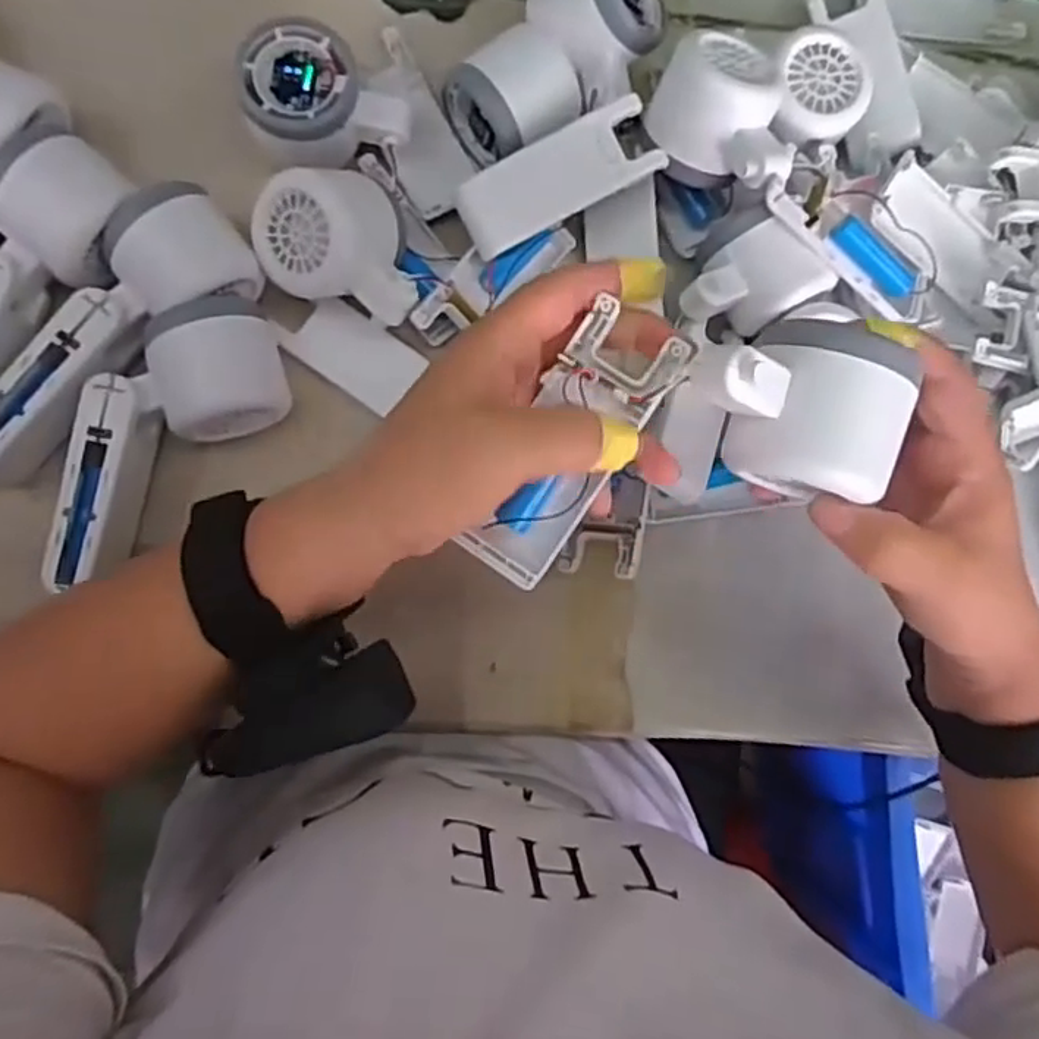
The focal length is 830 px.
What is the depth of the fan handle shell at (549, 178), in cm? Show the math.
Edge pixels: (458, 209), (641, 111)
True span ≈ 10.6 cm
Apparent span = √((641 − 458)² + (209 − 111)²) = 208 px
Distance from the camera = focal length × true span / apparent span = 830 × 10.6 / 208 = 42.3 cm
